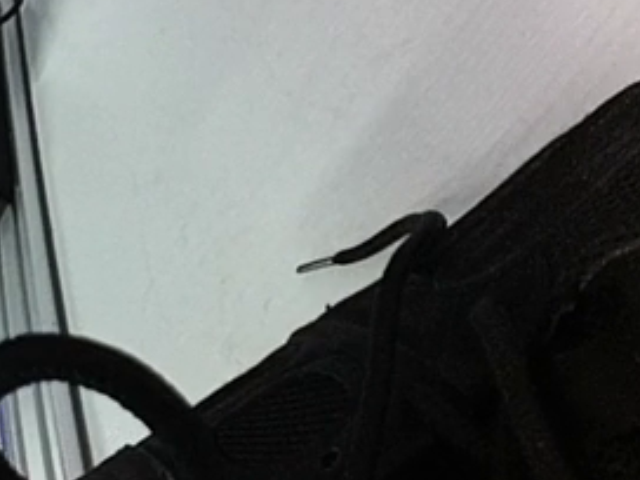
point (540, 405) depth value	10 cm
point (358, 194) depth value	24 cm
distance camera to point (328, 290)	24 cm
range point (540, 405) to point (358, 194)	15 cm
farther one between point (427, 217) and point (252, 3)	point (252, 3)
point (591, 168) range from camera	11 cm
